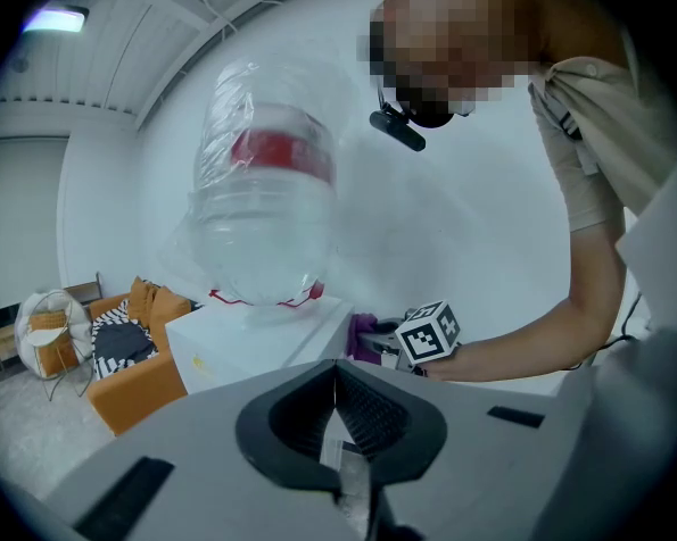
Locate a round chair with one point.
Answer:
(49, 330)

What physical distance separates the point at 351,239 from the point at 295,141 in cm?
29.5

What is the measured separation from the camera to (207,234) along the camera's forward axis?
0.185 meters

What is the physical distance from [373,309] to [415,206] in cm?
29.4

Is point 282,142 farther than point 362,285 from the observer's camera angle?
No

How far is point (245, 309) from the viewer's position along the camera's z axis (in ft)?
0.922

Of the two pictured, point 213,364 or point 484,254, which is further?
point 484,254

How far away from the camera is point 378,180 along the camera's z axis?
16.56 inches

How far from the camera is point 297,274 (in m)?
0.248

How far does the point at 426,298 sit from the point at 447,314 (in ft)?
0.716

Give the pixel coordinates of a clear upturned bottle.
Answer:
(267, 208)

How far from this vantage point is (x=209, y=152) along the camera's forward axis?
6.59 inches

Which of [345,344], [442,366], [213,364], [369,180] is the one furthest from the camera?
[369,180]

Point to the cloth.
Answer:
(364, 330)

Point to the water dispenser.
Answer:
(267,349)

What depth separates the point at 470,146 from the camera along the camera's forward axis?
1.112ft

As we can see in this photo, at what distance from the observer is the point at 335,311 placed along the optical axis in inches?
13.56

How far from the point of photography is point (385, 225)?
42.8cm

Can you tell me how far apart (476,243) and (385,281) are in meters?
0.255

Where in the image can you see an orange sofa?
(141, 367)

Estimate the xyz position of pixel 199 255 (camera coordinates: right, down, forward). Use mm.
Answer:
(-188, -22, 194)

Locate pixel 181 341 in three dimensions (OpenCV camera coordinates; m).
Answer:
(-0.249, 0.113, 0.201)
